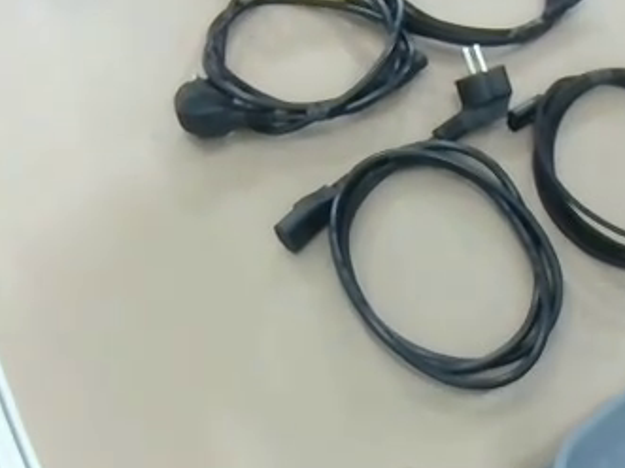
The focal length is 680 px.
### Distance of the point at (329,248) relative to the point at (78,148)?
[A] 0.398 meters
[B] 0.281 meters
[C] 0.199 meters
C

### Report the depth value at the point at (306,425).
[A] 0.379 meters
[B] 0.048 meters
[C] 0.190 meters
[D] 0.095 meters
A

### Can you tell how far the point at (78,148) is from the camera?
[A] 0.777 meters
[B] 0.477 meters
B

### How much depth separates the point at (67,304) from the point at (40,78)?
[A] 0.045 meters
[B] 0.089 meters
B

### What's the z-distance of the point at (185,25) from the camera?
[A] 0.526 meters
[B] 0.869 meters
A

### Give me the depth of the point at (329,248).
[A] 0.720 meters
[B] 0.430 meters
B

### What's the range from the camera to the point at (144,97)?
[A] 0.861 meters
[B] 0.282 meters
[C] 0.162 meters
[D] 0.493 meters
D

